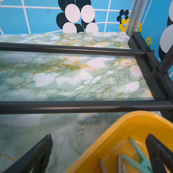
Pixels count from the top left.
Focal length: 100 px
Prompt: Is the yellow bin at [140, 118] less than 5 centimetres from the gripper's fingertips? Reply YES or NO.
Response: NO

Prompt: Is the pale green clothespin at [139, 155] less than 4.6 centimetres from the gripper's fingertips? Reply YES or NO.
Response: NO

